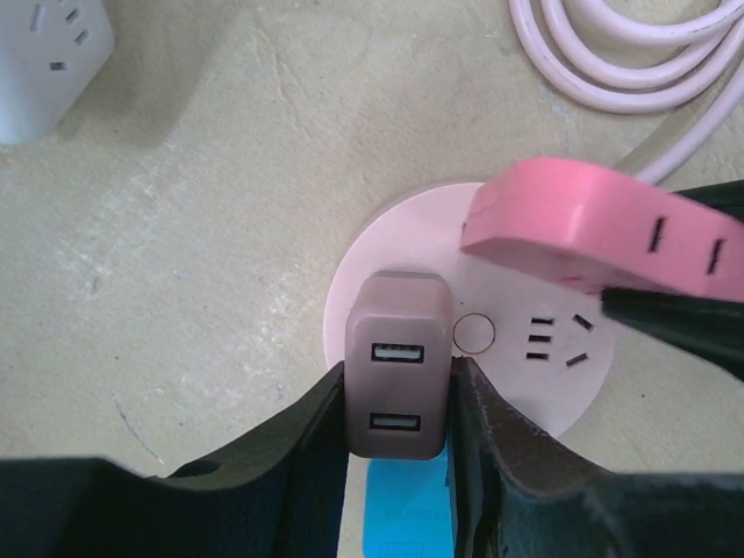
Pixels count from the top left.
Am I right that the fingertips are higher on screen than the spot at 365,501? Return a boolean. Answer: true
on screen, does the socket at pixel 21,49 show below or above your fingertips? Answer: above
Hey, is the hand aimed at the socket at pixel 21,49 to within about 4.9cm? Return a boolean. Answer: false
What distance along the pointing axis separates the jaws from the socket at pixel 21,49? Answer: 4.3cm
